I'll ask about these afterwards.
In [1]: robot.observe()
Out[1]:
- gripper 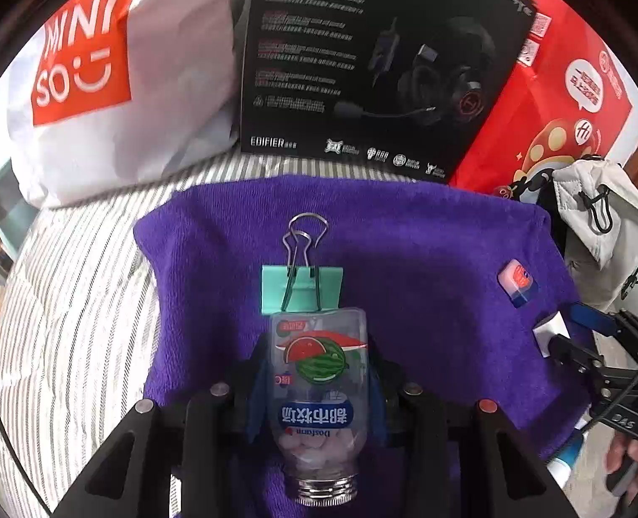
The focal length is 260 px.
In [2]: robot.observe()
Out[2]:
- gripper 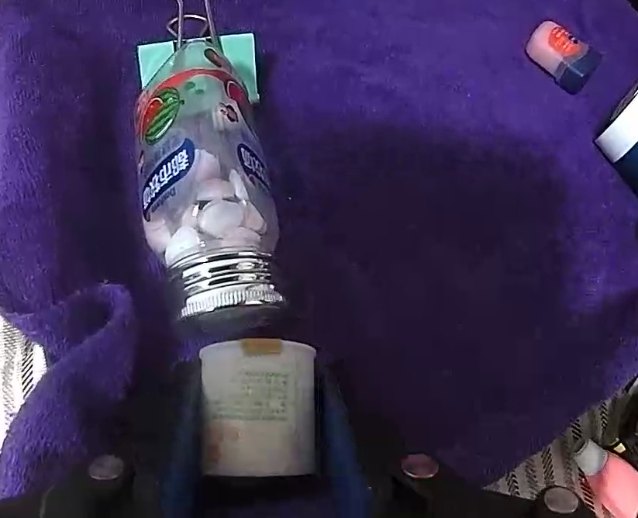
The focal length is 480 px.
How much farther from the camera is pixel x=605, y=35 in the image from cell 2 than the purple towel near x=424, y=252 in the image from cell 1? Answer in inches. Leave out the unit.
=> 2.2
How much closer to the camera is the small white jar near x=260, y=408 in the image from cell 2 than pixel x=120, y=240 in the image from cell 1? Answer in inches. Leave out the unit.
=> 1.8
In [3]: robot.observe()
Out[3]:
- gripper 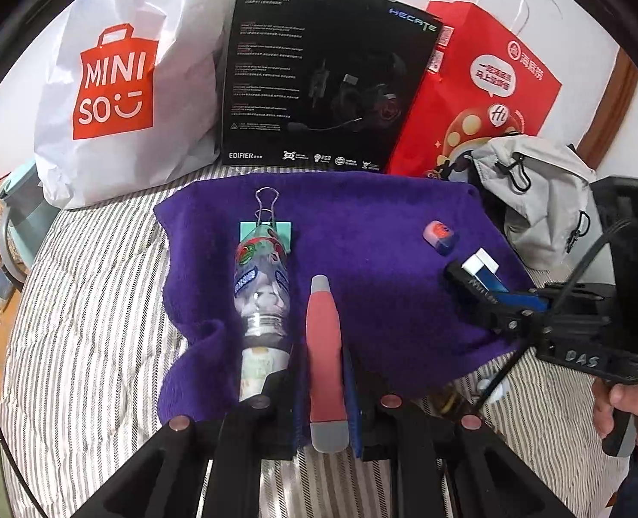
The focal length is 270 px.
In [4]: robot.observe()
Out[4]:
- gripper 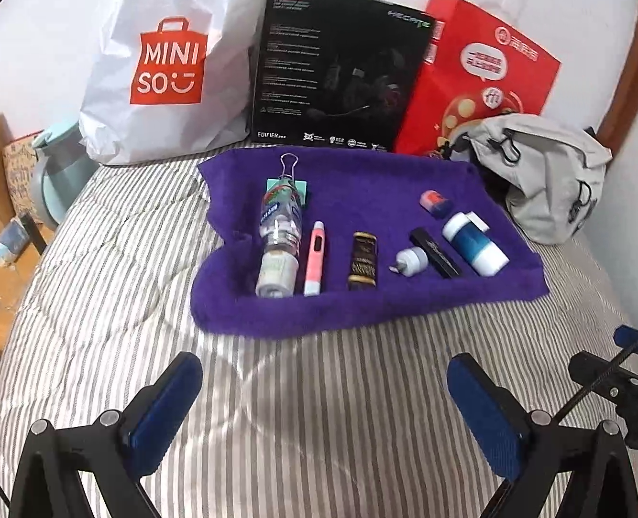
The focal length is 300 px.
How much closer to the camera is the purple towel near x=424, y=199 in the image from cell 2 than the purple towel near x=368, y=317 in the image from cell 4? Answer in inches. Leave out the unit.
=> 2.2
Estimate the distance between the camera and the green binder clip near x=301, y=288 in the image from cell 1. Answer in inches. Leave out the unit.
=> 5.0
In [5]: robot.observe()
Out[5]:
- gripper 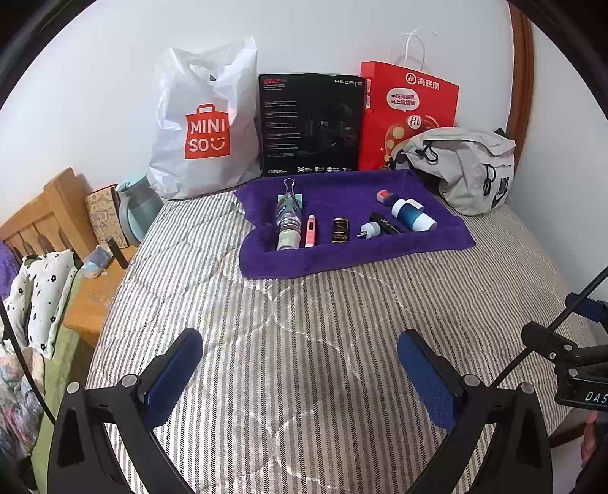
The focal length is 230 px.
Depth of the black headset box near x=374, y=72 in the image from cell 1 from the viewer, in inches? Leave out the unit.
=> 5.9
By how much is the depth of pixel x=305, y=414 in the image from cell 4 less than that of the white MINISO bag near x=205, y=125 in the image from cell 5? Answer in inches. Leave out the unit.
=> 6.1
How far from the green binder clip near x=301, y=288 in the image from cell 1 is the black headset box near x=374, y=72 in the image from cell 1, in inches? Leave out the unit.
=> 6.4
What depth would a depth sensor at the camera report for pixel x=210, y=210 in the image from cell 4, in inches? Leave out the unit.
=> 9.6
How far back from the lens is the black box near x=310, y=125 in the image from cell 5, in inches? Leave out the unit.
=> 16.2
